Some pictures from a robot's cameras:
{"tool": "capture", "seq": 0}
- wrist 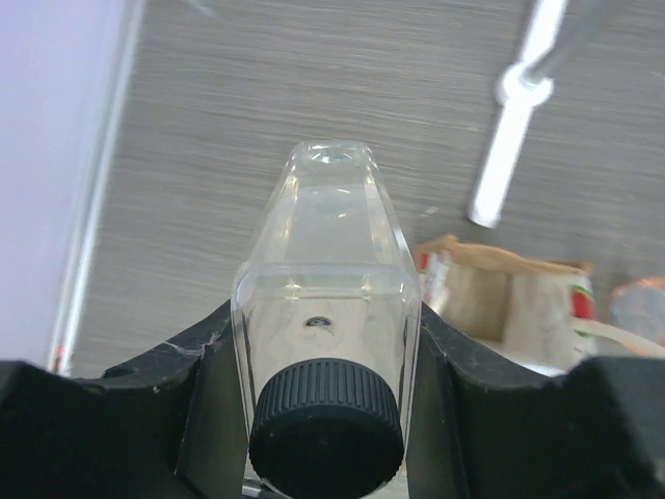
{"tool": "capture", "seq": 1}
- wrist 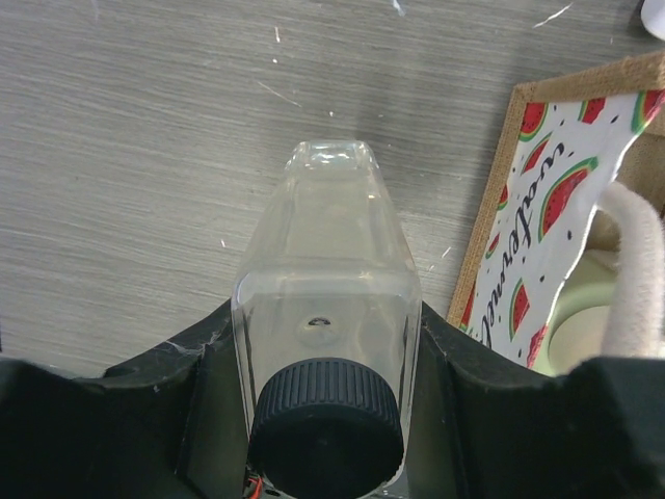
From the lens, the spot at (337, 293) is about 10.6 centimeters away.
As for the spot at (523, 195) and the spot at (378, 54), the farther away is the spot at (378, 54).
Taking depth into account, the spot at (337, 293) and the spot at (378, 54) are 23.9 centimeters apart.
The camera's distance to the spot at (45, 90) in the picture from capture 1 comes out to 32.5 centimeters.
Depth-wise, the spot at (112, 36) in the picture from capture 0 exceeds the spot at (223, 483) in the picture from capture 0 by 45.2 centimeters.
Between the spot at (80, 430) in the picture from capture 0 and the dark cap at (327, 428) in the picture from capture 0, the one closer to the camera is the spot at (80, 430) in the picture from capture 0.
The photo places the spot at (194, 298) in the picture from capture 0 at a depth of 53.0 centimeters.
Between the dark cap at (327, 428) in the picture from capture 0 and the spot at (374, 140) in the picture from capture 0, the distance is 48.6 centimeters.
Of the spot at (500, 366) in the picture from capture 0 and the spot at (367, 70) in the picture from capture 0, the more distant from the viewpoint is the spot at (367, 70) in the picture from capture 0.
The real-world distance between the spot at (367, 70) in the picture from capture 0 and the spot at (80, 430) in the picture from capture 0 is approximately 56.5 centimeters.
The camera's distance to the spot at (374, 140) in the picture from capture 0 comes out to 53.4 centimeters.
